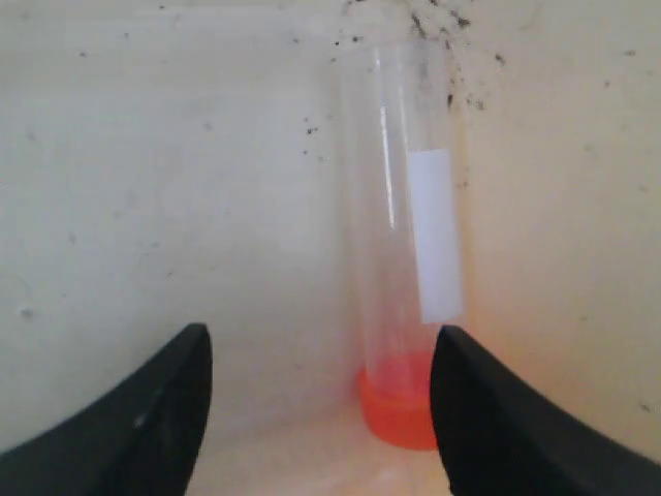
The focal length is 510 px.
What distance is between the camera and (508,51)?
119mm

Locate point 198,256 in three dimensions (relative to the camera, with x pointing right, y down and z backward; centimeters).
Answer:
(-3.4, 0.8, -13.4)

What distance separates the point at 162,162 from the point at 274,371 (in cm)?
6.5

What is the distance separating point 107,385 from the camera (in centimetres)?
13.0

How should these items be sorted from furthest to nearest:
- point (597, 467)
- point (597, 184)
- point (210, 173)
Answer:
point (210, 173), point (597, 184), point (597, 467)

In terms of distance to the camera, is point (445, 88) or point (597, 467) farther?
point (445, 88)

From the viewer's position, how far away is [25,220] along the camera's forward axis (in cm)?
11.9

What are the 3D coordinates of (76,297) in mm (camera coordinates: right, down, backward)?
(-61, 17, -125)

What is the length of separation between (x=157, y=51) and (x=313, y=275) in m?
0.07

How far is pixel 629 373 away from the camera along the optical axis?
0.353ft

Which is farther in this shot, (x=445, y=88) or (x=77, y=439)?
(x=445, y=88)

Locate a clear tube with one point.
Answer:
(403, 206)

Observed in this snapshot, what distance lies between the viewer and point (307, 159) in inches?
5.58

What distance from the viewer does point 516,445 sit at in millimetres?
78

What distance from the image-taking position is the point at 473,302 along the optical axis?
0.15 metres

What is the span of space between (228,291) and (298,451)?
5.3 centimetres

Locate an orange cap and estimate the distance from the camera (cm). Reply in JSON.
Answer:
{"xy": [399, 407], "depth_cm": 14.2}

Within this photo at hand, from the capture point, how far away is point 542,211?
12.1cm

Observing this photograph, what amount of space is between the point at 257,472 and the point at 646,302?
10.9 centimetres

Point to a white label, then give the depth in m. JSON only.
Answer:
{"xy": [436, 233], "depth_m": 0.144}
